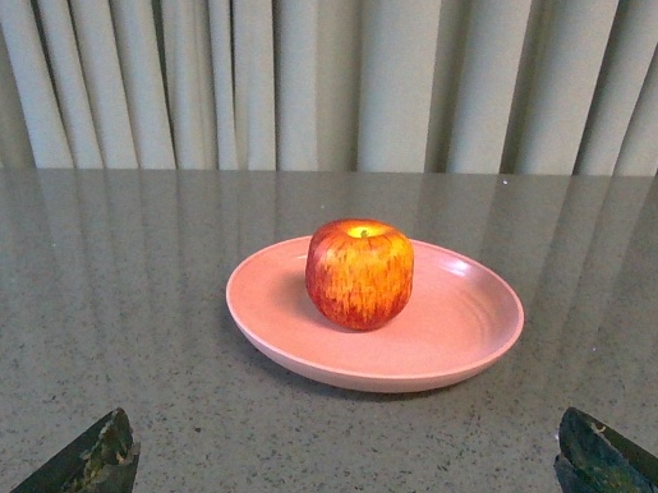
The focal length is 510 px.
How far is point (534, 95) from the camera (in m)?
0.68
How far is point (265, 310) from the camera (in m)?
0.35
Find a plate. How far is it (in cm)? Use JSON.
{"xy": [460, 321], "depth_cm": 34.7}
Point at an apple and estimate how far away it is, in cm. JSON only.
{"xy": [360, 257], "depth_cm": 30.5}
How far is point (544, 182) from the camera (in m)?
0.68
